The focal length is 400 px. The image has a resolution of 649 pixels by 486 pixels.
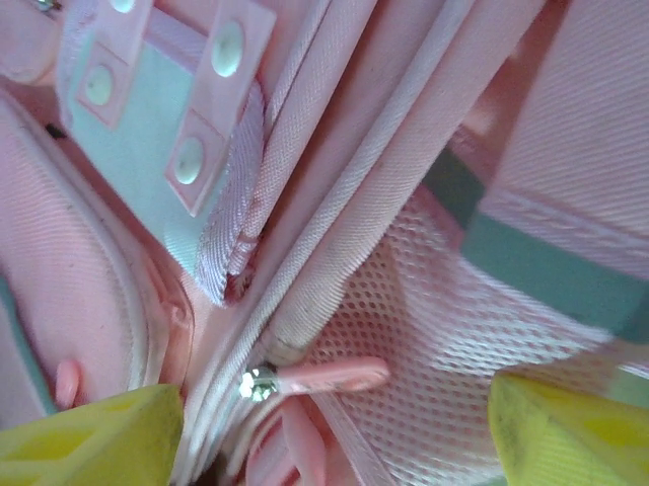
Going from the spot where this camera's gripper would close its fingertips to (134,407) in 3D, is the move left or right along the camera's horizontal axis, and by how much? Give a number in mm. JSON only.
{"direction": "left", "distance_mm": 40}

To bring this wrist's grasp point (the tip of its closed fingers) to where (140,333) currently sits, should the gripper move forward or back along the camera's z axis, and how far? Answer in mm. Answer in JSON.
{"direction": "forward", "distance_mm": 33}

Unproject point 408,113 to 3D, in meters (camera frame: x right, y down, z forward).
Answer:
(0.016, -0.026, 0.078)

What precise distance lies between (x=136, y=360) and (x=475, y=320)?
105 mm

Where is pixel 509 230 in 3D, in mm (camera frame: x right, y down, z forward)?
(38, -3, 83)

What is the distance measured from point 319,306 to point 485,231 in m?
0.042

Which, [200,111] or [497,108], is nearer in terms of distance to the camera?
[497,108]

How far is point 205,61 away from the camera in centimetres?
10.0

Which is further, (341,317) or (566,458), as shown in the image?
(341,317)

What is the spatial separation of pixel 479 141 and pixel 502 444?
68mm

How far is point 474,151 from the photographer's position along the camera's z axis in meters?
0.087

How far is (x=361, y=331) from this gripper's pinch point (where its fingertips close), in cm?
1.8

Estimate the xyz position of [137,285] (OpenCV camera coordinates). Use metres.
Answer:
(-0.061, 0.013, 0.127)

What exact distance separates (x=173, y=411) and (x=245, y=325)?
1.04 inches

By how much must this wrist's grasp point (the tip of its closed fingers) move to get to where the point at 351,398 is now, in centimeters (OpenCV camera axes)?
(0.4, 0.3, 0.9)

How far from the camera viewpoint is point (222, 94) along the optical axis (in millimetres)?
97

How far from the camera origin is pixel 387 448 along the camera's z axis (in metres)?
0.095

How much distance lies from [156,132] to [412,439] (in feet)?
0.355

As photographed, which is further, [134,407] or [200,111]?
[200,111]

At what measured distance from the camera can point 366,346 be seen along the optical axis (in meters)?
0.101

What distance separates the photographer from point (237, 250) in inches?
3.86

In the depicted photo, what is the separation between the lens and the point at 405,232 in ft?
0.307

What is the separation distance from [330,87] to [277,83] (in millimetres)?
13

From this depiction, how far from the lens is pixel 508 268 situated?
0.083 metres

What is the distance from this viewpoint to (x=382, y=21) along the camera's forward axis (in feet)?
0.260
